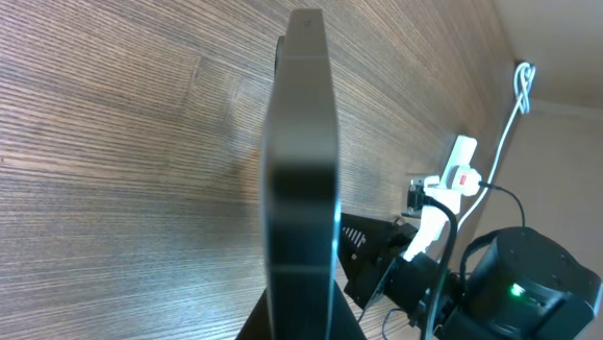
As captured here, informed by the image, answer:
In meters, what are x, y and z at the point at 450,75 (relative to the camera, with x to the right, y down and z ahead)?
(0.230, -0.146, 0.520)

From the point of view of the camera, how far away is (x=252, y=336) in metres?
0.06

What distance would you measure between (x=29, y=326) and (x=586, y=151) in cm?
107.8

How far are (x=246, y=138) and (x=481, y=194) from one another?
750mm

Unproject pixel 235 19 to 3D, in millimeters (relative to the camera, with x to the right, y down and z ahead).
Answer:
(-47, -108, 244)

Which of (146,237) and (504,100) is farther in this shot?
(504,100)

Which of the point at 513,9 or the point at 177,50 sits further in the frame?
the point at 513,9

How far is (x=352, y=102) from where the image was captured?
369mm

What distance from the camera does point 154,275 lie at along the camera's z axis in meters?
0.26

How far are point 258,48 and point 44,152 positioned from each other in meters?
0.16

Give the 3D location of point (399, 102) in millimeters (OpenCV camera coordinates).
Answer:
(127, -87, 437)

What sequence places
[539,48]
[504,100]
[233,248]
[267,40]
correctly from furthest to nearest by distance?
[504,100] > [539,48] > [233,248] > [267,40]

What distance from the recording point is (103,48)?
19.3 cm

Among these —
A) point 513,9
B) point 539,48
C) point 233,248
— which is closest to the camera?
point 233,248

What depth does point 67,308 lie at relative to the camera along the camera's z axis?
0.22m

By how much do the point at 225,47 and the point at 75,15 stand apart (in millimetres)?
93

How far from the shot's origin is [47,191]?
0.637 ft

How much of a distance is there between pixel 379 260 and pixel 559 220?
78.3 centimetres

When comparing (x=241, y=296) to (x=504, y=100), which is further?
(x=504, y=100)

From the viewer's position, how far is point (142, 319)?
264 mm

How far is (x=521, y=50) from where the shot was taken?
2.234ft

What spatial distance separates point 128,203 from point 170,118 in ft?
0.21

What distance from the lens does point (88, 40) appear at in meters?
0.19
